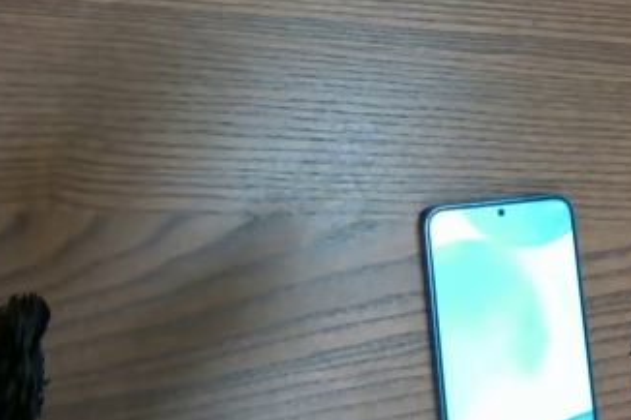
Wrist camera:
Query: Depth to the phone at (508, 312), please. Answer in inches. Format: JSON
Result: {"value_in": 11.3}
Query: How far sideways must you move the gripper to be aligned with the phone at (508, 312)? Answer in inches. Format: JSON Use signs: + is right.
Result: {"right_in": 2.9}
